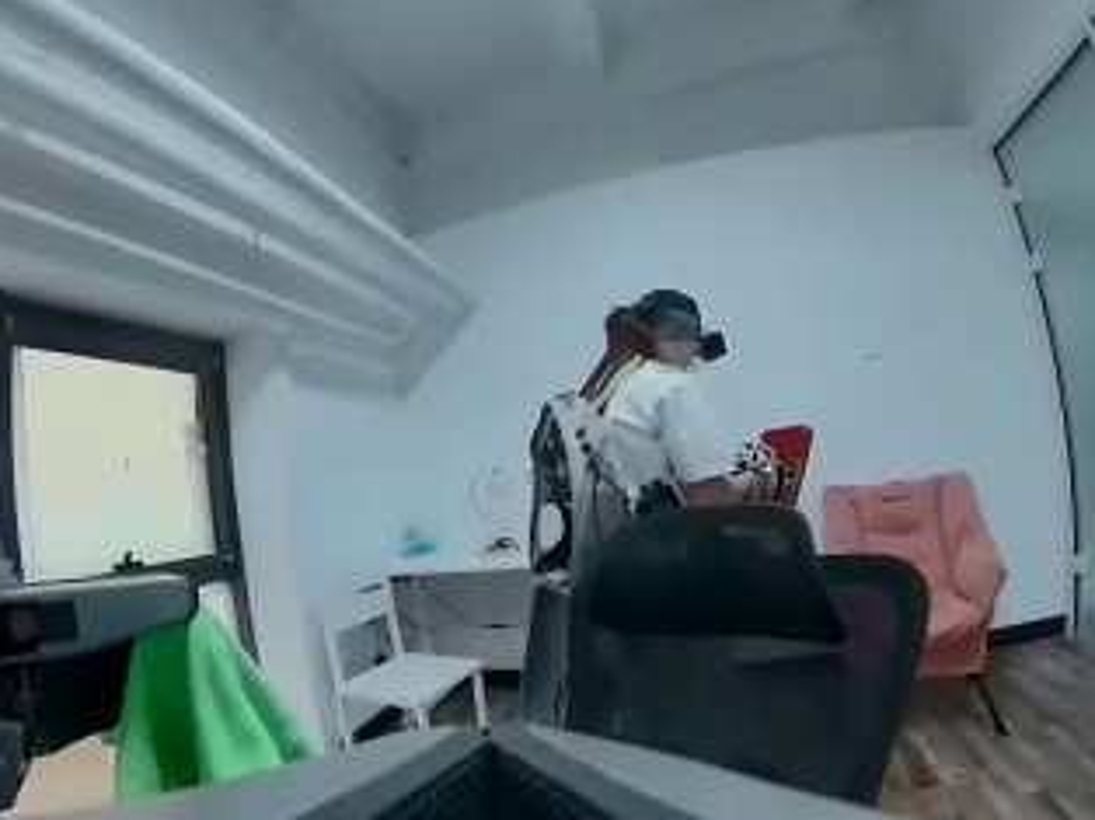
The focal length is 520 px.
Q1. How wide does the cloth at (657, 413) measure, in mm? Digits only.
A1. 232

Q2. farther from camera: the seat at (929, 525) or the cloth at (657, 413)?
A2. seat

